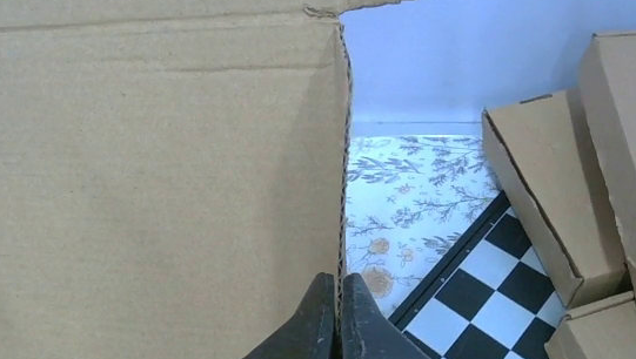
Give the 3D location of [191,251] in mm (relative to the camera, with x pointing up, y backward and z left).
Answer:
(-27, -190, 47)

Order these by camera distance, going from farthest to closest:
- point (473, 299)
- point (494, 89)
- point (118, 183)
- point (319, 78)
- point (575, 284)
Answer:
1. point (494, 89)
2. point (473, 299)
3. point (575, 284)
4. point (118, 183)
5. point (319, 78)

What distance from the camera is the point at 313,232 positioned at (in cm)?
17.5

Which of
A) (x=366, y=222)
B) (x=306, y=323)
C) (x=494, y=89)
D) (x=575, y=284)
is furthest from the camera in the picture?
(x=494, y=89)

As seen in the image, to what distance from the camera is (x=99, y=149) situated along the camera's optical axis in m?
0.192

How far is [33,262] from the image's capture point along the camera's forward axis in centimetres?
20.6

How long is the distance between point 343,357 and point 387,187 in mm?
426

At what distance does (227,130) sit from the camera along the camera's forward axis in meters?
0.178

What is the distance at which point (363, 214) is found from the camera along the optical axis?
487mm

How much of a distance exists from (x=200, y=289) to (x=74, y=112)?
0.079 meters

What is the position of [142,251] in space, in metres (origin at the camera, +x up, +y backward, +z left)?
(-0.028, -0.195, 0.067)

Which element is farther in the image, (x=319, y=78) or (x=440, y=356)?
(x=440, y=356)

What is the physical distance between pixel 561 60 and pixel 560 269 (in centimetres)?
22.3

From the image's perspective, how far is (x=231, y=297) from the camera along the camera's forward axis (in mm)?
189

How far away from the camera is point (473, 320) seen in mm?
379

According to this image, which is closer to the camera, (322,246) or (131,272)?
(322,246)

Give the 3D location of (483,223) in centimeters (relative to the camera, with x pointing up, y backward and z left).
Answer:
(-3.8, -43.6, -14.5)

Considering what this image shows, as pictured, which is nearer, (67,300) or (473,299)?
(67,300)

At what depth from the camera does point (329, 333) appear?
3.75 inches

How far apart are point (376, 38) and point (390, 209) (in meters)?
0.165

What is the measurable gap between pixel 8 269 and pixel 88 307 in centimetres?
3.7

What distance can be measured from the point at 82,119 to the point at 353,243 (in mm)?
312

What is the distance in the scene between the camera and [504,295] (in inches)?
15.31
